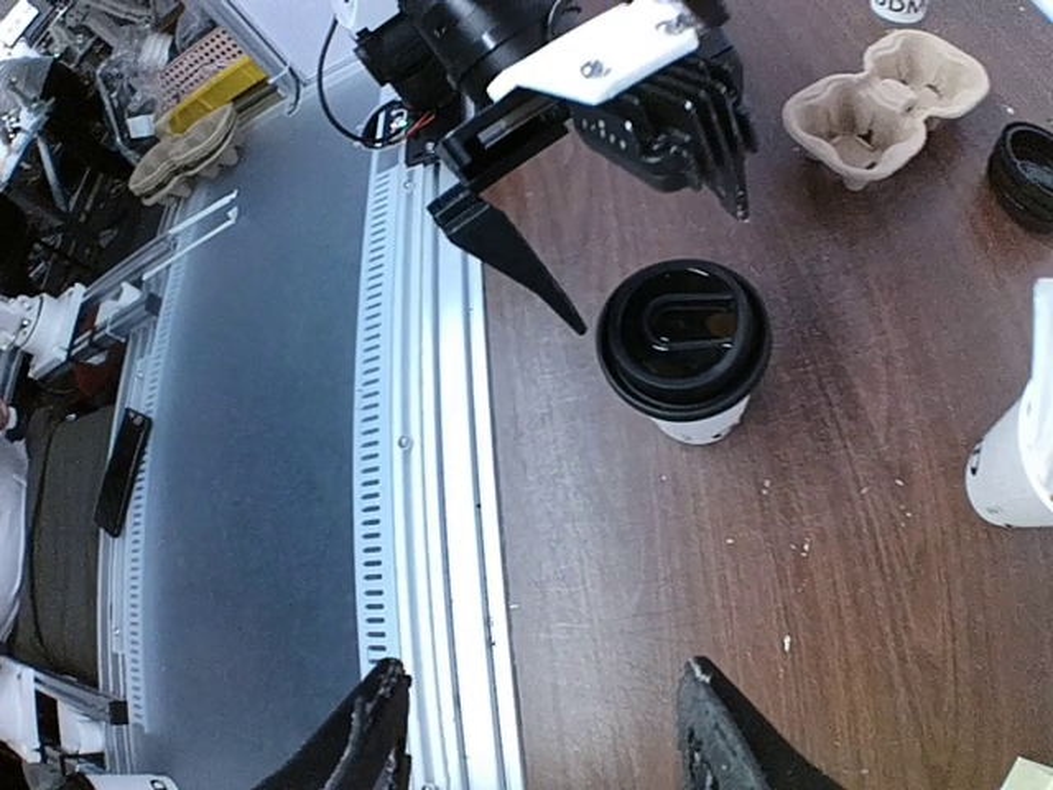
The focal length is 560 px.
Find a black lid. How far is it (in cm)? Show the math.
Location: (685, 333)
Edge pixels: (598, 340), (770, 340)
Apparent span = 770 - 598 = 172 px
Actual span ~ 8.7 cm
Distance = focal length * actual span / apparent span = 560 * 8.7 / 172 = 28.3 cm
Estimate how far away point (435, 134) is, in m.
0.546
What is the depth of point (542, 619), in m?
0.358
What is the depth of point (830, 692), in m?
0.278
